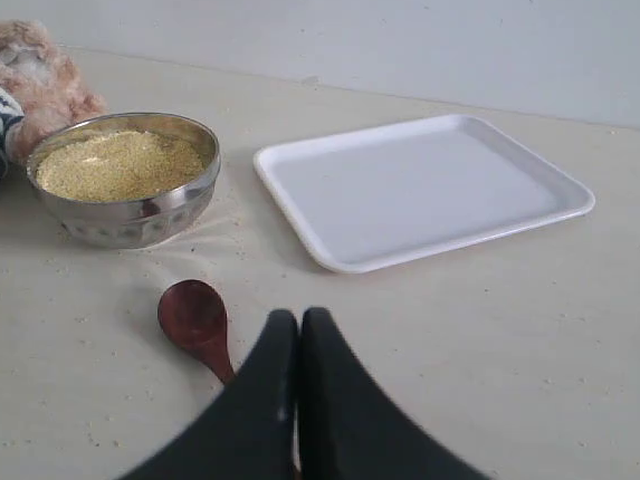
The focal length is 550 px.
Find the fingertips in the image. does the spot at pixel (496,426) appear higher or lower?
Lower

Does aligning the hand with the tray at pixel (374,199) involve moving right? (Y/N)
Y

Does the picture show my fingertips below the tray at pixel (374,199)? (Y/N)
Y

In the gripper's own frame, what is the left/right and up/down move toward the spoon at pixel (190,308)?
71 millimeters left and 120 millimeters down

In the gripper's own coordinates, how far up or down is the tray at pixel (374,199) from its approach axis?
96 millimeters down

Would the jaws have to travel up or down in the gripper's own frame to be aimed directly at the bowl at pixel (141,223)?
Down

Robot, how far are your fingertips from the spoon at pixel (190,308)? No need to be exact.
About 254 millimeters

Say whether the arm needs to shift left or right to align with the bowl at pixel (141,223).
Left

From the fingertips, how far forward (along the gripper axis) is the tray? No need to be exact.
About 351 millimeters

